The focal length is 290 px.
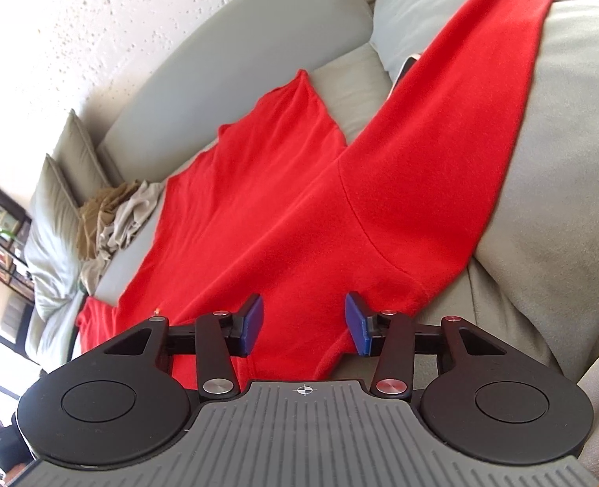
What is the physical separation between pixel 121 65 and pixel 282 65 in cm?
56.3

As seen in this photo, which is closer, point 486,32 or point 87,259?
point 486,32

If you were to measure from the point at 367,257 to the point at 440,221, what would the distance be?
0.049 m

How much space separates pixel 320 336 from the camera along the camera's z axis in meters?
0.162

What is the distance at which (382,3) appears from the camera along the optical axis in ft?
1.231

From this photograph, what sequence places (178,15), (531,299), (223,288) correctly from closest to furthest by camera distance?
(531,299) < (223,288) < (178,15)

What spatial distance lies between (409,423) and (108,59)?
3.405 feet

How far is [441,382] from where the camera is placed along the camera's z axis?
57 mm

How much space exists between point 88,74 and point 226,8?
572 mm

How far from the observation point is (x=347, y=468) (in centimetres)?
3.6

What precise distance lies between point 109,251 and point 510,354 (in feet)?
2.808

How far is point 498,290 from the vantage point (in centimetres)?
13.2

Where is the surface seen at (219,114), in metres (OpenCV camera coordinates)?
(-0.186, -0.296, 0.615)

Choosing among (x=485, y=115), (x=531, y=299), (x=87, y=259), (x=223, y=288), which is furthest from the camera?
(x=87, y=259)

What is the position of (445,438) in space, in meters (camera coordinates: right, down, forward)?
(0.027, 0.037, 0.042)

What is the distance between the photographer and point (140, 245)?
0.537 metres

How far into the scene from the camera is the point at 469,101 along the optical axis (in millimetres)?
151

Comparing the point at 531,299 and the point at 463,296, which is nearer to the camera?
the point at 531,299

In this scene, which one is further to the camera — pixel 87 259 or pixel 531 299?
pixel 87 259

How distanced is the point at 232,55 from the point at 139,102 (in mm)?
332

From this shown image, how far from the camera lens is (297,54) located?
49.3cm

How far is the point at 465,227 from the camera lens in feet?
0.494

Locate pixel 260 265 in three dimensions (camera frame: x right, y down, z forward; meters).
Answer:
(-0.027, 0.016, 0.207)
